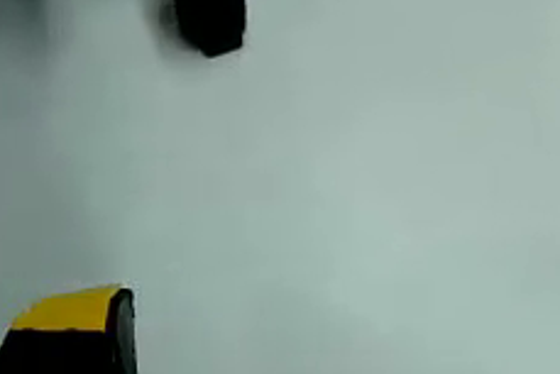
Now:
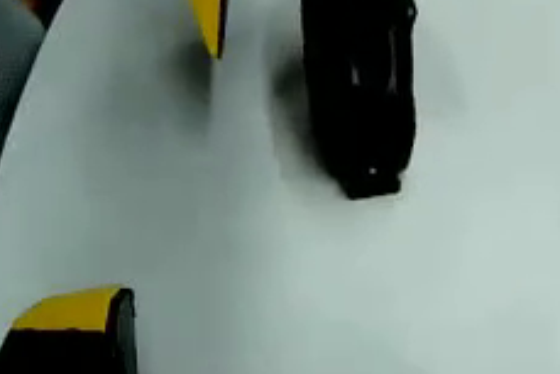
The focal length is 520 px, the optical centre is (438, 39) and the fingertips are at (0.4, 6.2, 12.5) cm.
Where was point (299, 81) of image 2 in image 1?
[171, 7]
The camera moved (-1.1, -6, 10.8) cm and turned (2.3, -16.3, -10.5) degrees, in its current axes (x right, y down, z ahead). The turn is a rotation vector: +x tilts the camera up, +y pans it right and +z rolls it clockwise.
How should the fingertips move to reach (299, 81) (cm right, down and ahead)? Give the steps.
Same point in image 1: (171, 7)
Lens distortion: too large to triangulate
Depth ~ 25.8 cm
Right of the camera ~ -7.1 cm
Down from the camera ~ 2.2 cm
Offset = (right, down, depth) - fingertips = (-7.1, 2.2, 25.8) - (0.4, 6.2, 12.5) = (-7.5, -4.0, 13.3) cm
Between the fingers? no
